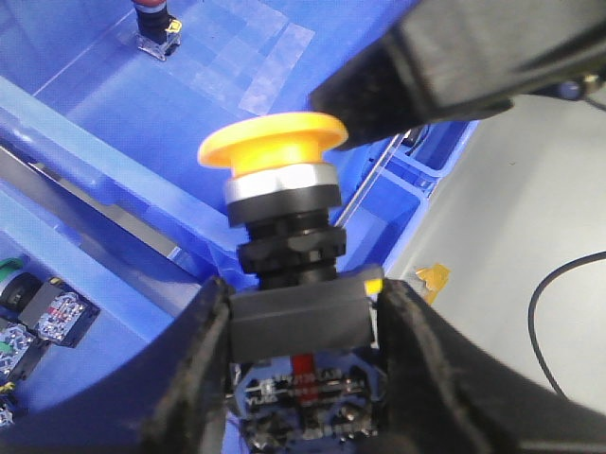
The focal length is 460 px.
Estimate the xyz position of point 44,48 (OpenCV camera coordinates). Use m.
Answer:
(-0.235, -0.142, 0.424)

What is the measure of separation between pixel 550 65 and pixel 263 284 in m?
0.081

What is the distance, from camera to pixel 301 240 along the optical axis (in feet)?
0.366

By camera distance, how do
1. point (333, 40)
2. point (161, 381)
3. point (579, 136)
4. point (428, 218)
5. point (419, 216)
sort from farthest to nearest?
1. point (579, 136)
2. point (428, 218)
3. point (419, 216)
4. point (333, 40)
5. point (161, 381)

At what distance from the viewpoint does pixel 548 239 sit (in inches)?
48.35

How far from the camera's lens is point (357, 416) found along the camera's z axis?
0.365 ft

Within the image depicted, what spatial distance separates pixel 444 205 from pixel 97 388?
4.206 ft

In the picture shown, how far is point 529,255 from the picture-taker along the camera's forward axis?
1211 mm

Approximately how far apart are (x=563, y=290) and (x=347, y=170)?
107.2 centimetres

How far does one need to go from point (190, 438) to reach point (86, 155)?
0.204 m

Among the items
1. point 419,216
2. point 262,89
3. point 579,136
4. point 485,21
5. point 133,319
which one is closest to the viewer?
point 485,21

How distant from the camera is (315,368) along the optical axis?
0.111 m

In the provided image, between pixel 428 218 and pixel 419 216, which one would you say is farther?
pixel 428 218

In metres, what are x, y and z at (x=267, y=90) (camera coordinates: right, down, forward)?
(-0.038, -0.120, 0.483)

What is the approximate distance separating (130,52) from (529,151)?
3.951 ft

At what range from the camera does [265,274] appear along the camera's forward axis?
11.7 cm

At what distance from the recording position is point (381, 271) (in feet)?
0.400

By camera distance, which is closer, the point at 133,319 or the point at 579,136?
the point at 133,319

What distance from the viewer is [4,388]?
33.0 cm

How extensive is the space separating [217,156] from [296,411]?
0.066 metres

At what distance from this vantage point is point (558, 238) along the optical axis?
4.031ft

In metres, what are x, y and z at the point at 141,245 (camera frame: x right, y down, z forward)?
(-0.141, 0.034, 0.405)

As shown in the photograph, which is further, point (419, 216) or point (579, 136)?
point (579, 136)
